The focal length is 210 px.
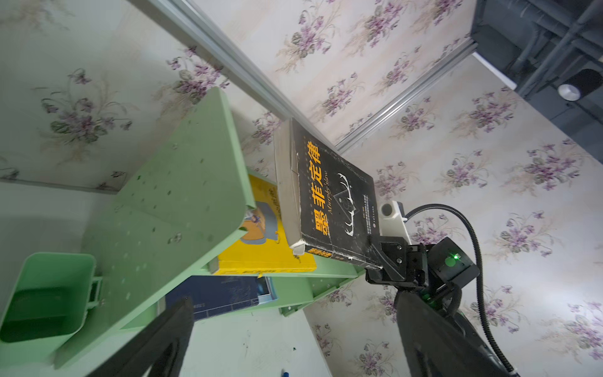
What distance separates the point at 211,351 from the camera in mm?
441

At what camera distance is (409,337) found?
87mm

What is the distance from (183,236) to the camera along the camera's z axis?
0.21 metres

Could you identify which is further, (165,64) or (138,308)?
(165,64)

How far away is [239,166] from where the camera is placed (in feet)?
0.66

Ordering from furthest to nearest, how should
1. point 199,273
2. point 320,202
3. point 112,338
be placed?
point 112,338 → point 320,202 → point 199,273

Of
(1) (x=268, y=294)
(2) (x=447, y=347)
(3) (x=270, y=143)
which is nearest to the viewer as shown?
(2) (x=447, y=347)

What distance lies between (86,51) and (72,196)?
0.25m

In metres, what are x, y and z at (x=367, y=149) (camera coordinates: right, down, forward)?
(0.275, -0.135, 0.833)

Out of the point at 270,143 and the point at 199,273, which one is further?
the point at 270,143

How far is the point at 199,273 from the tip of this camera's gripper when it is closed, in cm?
15.2

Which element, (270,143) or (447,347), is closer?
(447,347)

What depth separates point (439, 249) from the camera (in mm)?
391

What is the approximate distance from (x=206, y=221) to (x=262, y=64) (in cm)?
38.4

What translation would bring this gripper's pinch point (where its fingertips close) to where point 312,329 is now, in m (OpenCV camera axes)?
(0.062, 0.475, 0.738)

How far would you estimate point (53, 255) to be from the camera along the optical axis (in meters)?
0.26

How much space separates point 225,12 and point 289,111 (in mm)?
212

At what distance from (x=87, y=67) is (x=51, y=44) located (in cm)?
4.0

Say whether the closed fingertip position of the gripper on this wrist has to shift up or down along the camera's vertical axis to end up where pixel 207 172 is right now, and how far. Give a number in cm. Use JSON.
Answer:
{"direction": "up", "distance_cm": 6.5}

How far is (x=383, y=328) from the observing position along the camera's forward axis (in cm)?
72.5

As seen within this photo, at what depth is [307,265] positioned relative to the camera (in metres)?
0.35

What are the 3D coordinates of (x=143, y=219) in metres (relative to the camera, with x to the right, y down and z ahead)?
(-0.194, 0.040, 0.267)

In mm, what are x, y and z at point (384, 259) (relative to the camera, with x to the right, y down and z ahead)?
(136, 107, 329)

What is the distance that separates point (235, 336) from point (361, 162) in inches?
26.39

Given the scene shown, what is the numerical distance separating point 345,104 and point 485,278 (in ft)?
2.12

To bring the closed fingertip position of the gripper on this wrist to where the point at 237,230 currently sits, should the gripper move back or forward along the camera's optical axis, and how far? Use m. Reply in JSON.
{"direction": "forward", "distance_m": 0.079}

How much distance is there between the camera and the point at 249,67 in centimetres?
36.9
